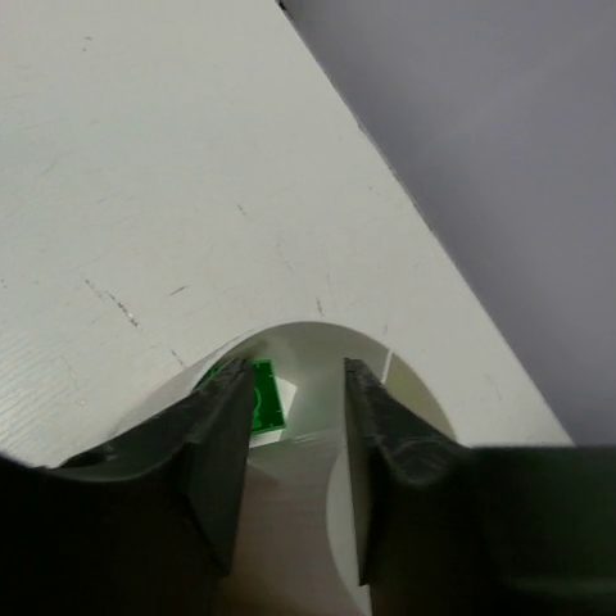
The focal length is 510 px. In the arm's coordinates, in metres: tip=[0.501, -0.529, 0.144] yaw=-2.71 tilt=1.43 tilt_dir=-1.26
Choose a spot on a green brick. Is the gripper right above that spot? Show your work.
Green brick: at (265, 392)
Where the gripper would land: (144, 446)
Error right in the image ≈ 0.032 m
Error up in the image ≈ 0.020 m
Image right, in the arm's axes = (cos(yaw), sin(yaw)) = (cos(-2.71), sin(-2.71)) = (-0.908, -0.418)
Image up, in the arm's axes = (-sin(yaw), cos(yaw)) = (0.418, -0.908)
Move = error right × image right + error up × image up = 0.032 × (-0.908, -0.418) + 0.020 × (0.418, -0.908) = (-0.021, -0.032) m
Target = tip + move = (0.501, -0.529) + (-0.021, -0.032) = (0.480, -0.561) m
Length of the move = √((-0.021)² + (-0.032)²) = 0.038 m
Lined up (within 0.02 m)? 0.038 ≥ 0.02, so no
